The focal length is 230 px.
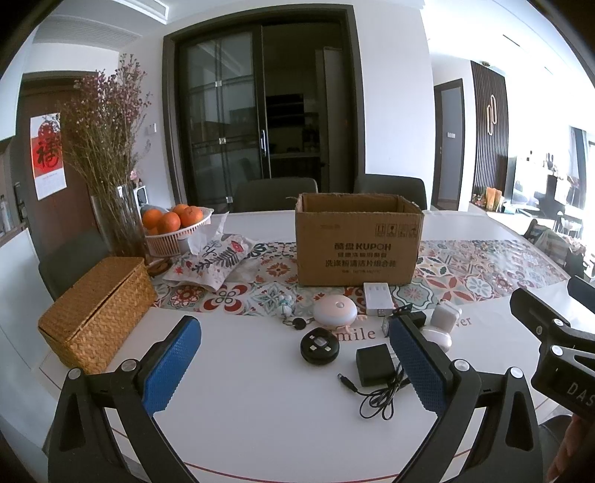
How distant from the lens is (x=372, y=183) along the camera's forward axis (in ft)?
3.333

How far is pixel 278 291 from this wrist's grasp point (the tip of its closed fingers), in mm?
315

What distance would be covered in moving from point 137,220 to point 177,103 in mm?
1619

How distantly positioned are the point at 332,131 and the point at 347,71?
1.843 feet

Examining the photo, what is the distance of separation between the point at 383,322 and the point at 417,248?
153 millimetres

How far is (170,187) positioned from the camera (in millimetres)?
1700

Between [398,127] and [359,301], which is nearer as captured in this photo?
[359,301]

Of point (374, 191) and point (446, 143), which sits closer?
point (374, 191)

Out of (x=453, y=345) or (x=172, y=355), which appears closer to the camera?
(x=172, y=355)

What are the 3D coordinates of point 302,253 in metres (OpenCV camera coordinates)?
(0.014, 0.002, 0.407)

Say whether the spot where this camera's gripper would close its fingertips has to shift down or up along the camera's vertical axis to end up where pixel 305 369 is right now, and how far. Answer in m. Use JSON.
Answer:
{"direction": "down", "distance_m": 0.124}

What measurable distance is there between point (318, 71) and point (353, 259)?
1802mm

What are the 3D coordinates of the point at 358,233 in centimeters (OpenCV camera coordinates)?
(10.7, -3.3, 37.8)

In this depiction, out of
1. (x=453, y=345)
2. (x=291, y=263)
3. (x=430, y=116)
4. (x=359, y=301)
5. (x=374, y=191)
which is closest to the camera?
(x=453, y=345)

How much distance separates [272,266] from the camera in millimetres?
525

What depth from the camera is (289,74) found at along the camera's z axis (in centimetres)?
144.8

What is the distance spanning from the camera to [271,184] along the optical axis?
93.5 centimetres

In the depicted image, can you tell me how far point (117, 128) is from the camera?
0.346m

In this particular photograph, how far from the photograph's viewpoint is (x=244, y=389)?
0.255m

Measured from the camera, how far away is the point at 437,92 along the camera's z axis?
8.273 ft

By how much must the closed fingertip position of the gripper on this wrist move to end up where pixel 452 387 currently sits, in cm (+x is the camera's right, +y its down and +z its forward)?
(5.3, 1.1, -7.7)

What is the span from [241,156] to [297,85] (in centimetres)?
77.0

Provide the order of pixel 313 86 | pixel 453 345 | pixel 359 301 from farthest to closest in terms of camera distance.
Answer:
pixel 313 86 > pixel 359 301 > pixel 453 345

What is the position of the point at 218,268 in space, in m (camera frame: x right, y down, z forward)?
(-0.156, 0.033, 0.447)

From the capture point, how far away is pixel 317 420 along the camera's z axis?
0.212m

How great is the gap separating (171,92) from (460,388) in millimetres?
2157

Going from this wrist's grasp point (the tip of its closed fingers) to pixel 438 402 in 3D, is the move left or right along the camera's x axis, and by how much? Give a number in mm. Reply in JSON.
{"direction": "right", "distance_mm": 50}
